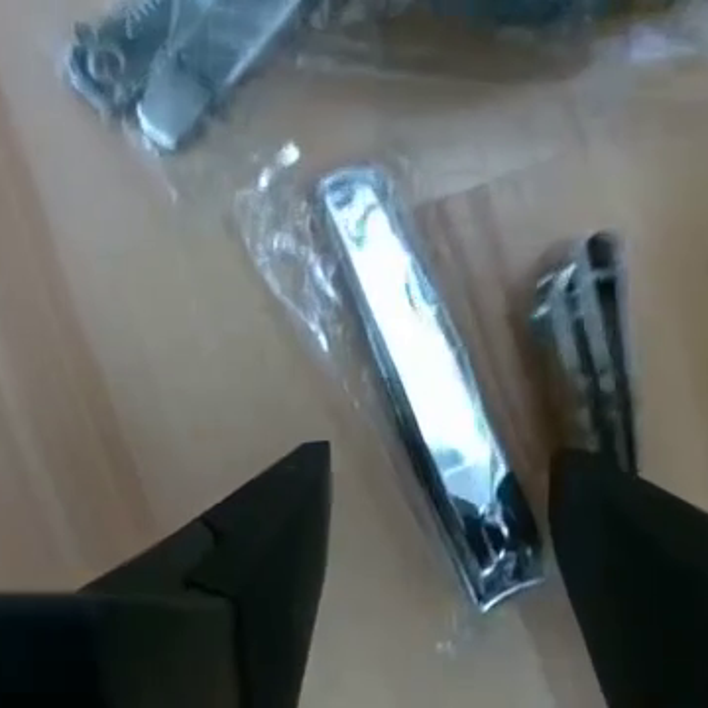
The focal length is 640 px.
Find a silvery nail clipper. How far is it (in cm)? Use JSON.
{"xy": [415, 372], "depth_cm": 11.0}
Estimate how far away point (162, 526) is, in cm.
11.0
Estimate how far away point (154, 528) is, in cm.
11.0
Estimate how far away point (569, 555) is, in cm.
9.4
